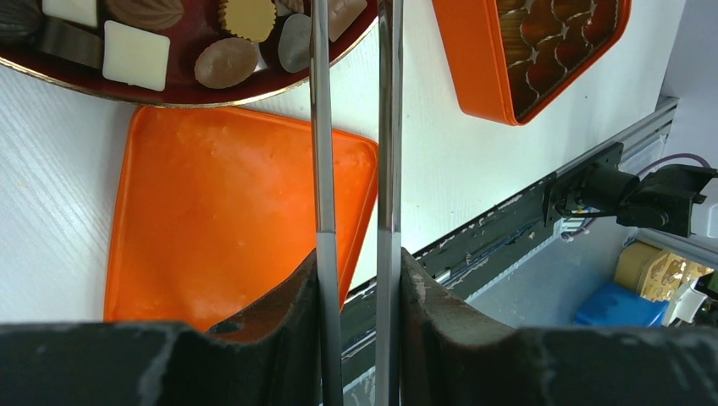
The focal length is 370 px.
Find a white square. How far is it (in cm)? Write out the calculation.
Pixel: (135, 48)
Edges: (128, 84), (140, 30)
Apparent size = √((140 - 128)² + (84 - 30)²) = 55 px
True size ≈ 2.7 cm
Distance from the camera = focal length · true size / apparent size = 370 · 2.7 / 55 = 18.2 cm
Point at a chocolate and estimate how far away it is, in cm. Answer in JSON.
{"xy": [156, 16], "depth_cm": 18.1}
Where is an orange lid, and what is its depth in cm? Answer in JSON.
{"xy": [212, 232], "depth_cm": 25.6}
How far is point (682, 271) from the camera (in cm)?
86.4
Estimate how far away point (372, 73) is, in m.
0.284
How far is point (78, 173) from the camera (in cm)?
20.2
